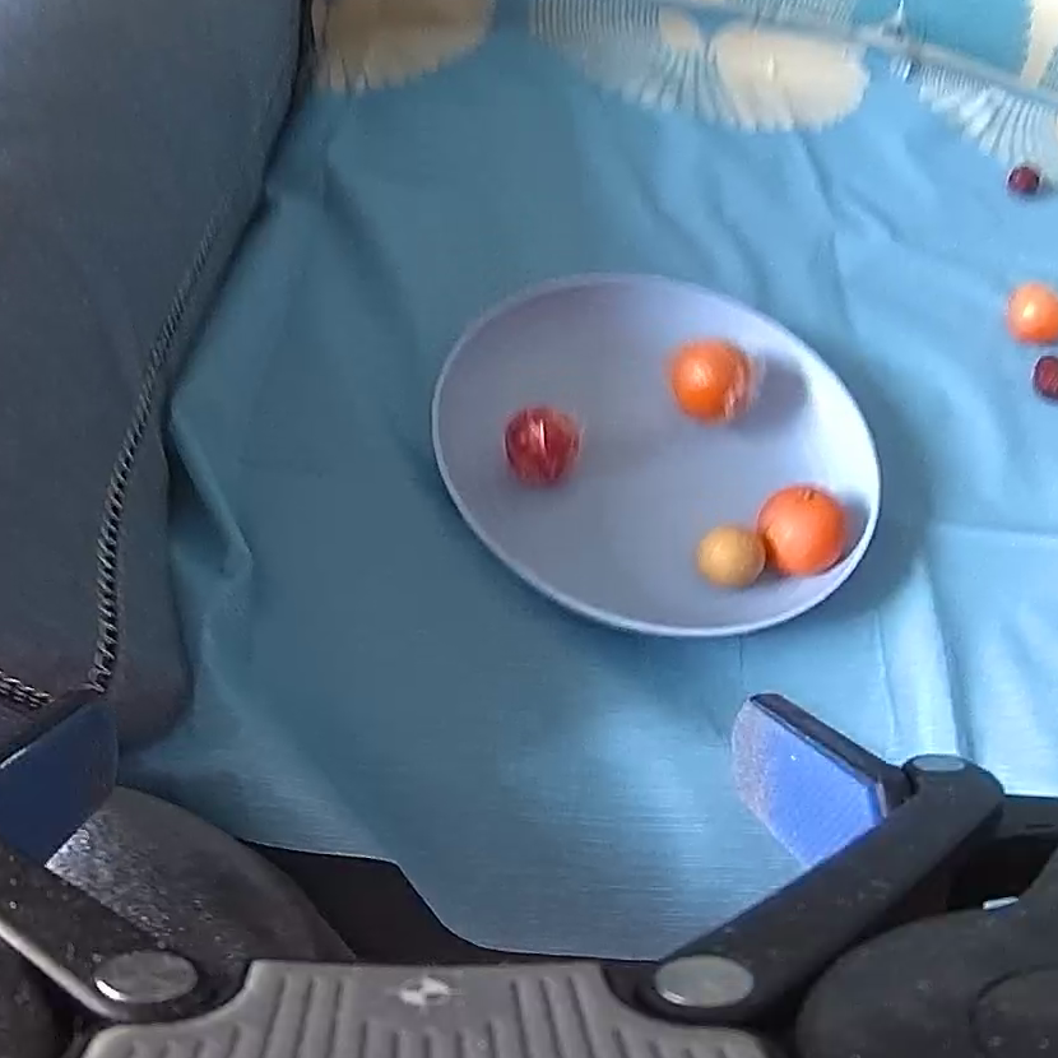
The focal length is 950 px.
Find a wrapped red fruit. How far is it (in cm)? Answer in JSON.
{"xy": [542, 445], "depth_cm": 38.9}
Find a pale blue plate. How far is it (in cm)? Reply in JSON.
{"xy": [637, 502], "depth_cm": 39.8}
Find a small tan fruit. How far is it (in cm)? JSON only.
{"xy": [729, 557], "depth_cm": 36.2}
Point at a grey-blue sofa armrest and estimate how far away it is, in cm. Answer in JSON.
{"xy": [13, 235], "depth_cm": 29.9}
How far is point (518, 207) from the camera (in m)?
0.53
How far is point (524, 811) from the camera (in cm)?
31.7
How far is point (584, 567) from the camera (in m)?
0.37
